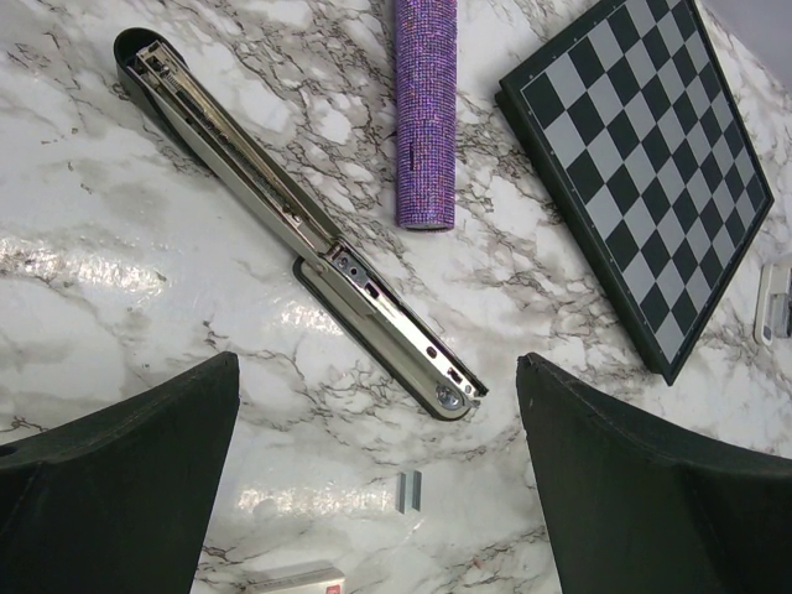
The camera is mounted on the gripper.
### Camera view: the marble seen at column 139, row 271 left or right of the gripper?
Easy: left.

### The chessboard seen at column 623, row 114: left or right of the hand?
My answer: right.

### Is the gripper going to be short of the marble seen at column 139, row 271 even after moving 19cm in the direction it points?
No.

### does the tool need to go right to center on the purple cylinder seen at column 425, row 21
Yes.

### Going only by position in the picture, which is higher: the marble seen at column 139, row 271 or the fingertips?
In the picture, the marble seen at column 139, row 271 appears higher than the fingertips.

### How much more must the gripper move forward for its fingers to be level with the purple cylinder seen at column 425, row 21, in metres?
About 0.248m along the axis.

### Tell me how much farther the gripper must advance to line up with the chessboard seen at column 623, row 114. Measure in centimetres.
32.4cm more.

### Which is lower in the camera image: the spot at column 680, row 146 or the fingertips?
In the camera image, the fingertips appear lower than the spot at column 680, row 146.

